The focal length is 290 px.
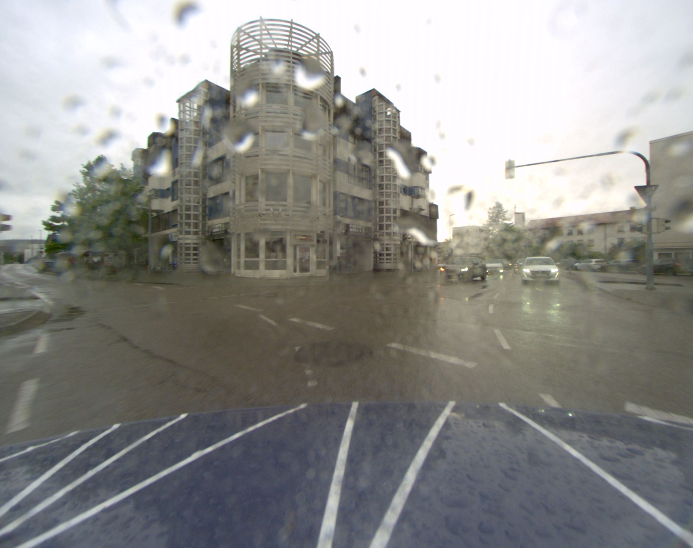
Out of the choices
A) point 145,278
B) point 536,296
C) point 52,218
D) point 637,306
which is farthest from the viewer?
point 52,218

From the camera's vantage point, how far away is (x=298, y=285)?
16.3m

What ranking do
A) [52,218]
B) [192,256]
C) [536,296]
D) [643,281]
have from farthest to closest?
[52,218] > [192,256] > [643,281] > [536,296]

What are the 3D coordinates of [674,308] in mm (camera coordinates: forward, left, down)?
(7226, -8558, 890)

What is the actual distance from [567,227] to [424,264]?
51242 mm

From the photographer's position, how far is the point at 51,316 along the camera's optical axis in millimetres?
8565

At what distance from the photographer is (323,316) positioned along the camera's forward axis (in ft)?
26.3

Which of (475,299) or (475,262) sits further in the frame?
(475,262)

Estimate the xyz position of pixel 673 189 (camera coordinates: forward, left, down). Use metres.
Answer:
(28.76, -34.78, -8.98)

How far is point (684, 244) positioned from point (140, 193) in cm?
5391

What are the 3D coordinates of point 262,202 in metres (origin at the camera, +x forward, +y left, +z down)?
(19.16, 5.65, -4.86)

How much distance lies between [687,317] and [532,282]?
838 centimetres

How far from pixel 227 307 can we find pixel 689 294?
14947 mm

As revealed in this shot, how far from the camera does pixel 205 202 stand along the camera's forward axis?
27.6 metres

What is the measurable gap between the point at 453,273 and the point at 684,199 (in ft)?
105

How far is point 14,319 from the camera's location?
7378 millimetres

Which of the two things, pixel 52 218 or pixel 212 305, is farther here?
pixel 52 218

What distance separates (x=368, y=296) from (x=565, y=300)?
21.3ft

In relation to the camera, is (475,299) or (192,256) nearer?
(475,299)

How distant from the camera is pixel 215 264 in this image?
27.9 meters

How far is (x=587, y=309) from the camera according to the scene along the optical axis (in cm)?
772

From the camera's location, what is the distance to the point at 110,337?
628 centimetres

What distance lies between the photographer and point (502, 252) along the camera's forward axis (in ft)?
232
